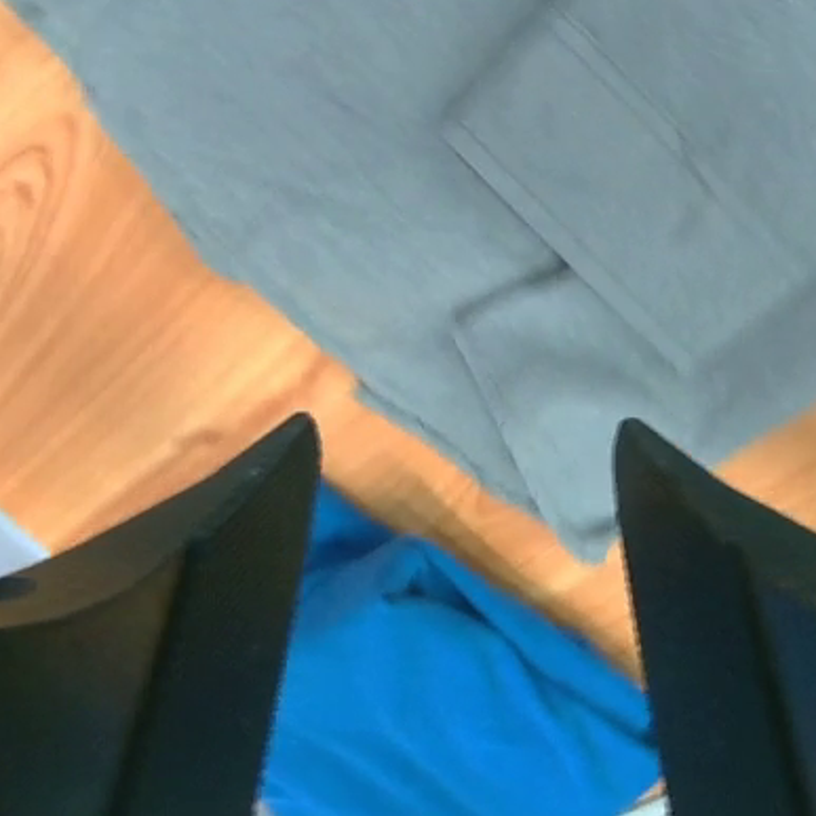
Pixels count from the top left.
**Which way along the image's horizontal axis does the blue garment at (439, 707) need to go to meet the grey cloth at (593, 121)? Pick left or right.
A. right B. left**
A

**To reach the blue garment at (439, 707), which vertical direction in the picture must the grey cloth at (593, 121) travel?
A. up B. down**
B

